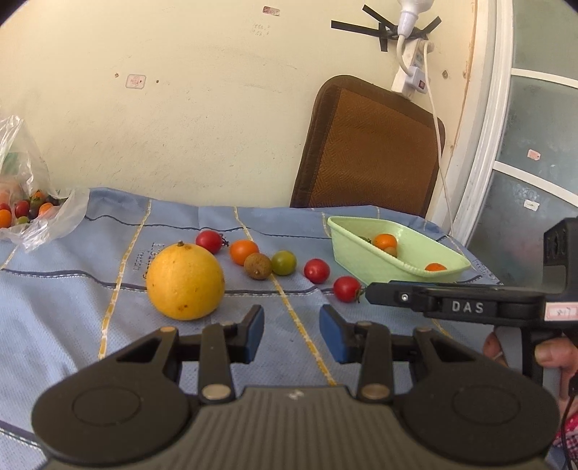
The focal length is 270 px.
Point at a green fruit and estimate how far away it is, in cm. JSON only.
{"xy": [284, 261], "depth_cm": 29.4}
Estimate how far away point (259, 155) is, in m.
0.472
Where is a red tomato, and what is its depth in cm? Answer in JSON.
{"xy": [316, 270], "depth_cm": 29.5}
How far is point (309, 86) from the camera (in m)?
0.438
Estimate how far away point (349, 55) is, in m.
0.428
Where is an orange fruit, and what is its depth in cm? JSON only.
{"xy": [239, 248], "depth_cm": 29.5}
